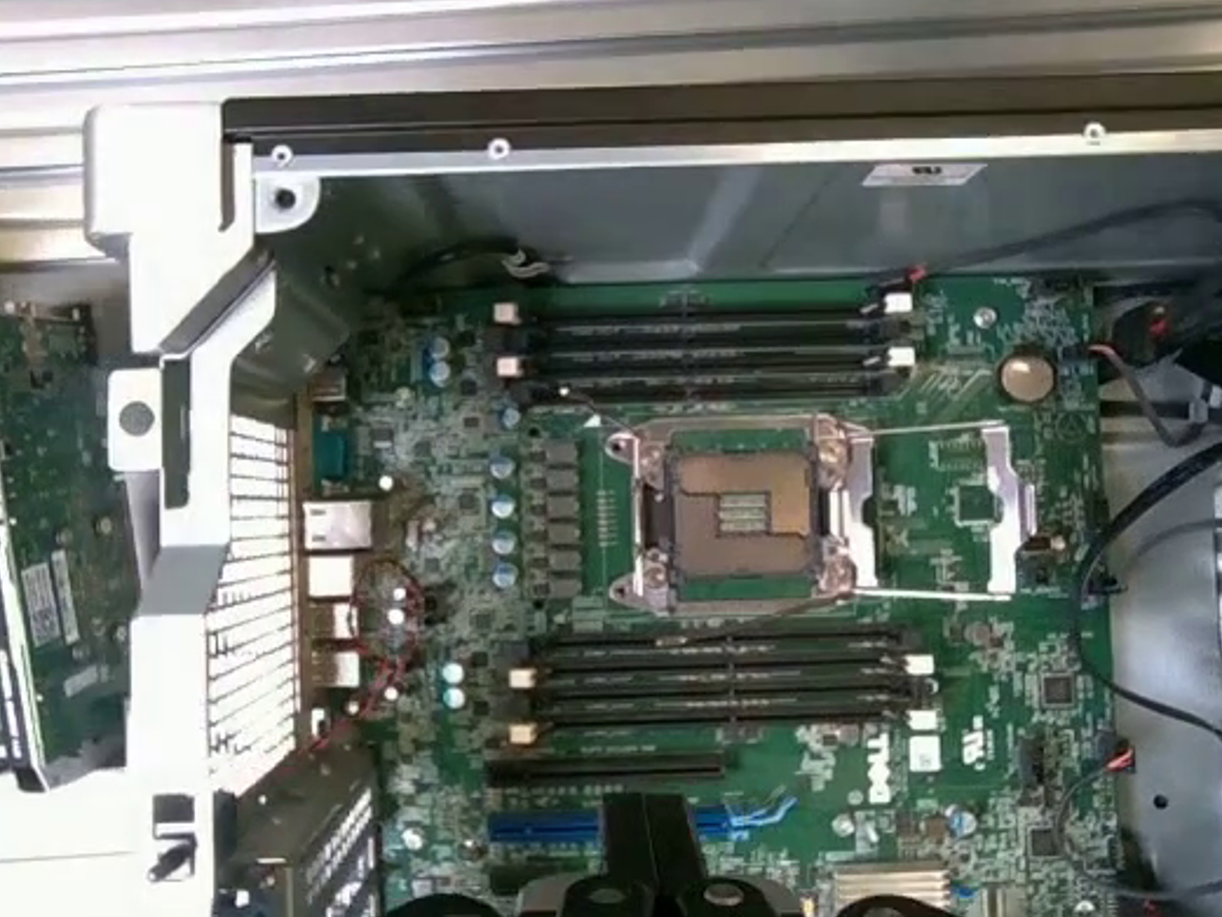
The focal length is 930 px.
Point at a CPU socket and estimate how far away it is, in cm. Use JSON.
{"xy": [749, 503], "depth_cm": 35.9}
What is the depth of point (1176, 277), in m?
0.347
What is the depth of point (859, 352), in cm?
36.0
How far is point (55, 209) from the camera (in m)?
0.383
